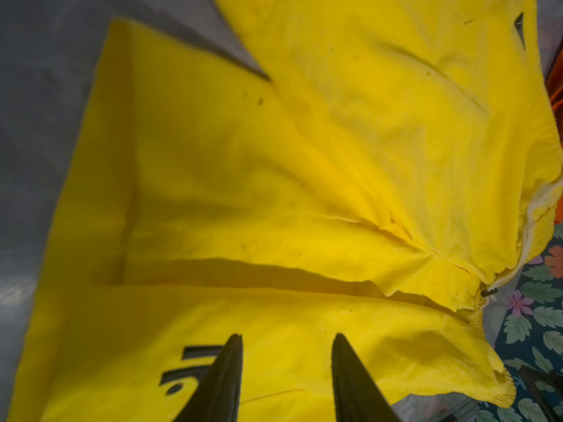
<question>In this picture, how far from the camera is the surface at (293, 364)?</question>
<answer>156 mm</answer>
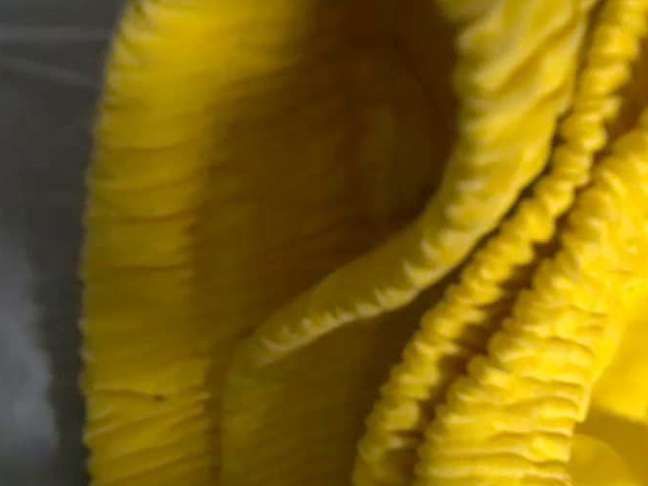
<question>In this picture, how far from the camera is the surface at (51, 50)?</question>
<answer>83 mm</answer>
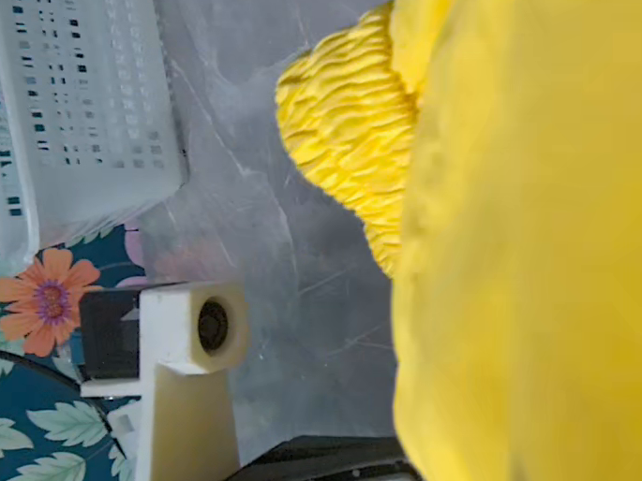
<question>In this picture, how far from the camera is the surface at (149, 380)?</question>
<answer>269 mm</answer>
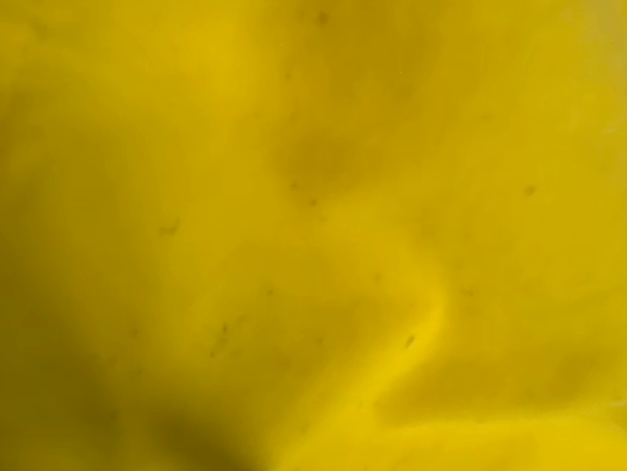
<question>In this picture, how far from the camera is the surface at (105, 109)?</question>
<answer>76 mm</answer>
